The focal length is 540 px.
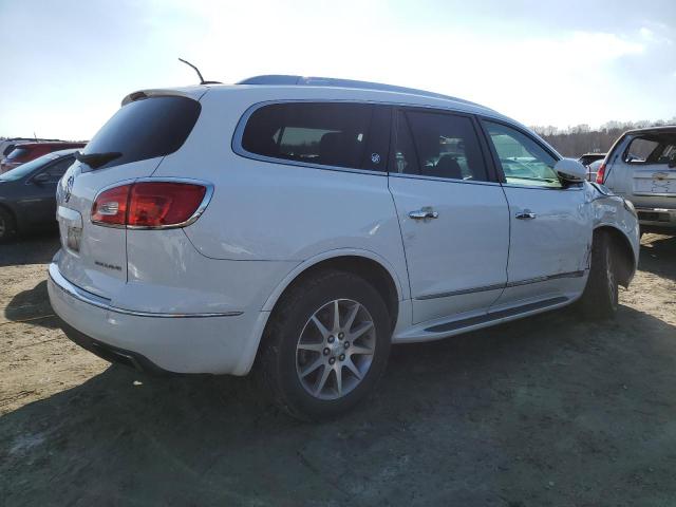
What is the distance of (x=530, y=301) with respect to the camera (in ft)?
13.1

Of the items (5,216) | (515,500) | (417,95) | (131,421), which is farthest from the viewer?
(5,216)

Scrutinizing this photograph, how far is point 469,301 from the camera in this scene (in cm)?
348

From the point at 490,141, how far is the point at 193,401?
258 cm

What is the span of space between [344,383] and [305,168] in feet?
3.94

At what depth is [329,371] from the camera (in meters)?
2.88

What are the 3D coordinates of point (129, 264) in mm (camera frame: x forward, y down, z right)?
(2412, 50, -935)

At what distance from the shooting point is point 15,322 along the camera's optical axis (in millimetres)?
4562

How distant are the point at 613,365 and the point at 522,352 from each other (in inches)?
23.6

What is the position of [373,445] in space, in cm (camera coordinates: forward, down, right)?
(270, 96, 18)

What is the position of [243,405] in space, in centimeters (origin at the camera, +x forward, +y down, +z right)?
(308, 87, -54)

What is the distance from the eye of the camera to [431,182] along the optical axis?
3.20m

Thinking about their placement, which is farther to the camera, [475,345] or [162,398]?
[475,345]

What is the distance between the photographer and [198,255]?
2.35m

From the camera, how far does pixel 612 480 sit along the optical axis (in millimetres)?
2420

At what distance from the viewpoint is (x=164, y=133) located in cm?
259

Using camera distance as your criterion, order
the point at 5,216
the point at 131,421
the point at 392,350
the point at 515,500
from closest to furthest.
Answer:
1. the point at 515,500
2. the point at 131,421
3. the point at 392,350
4. the point at 5,216

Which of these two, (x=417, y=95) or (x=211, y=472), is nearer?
(x=211, y=472)

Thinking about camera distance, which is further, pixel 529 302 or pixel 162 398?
pixel 529 302

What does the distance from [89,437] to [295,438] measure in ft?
3.42

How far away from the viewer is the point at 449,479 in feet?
7.97

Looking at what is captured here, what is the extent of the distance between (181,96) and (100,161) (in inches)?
20.5

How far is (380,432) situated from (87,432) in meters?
1.52
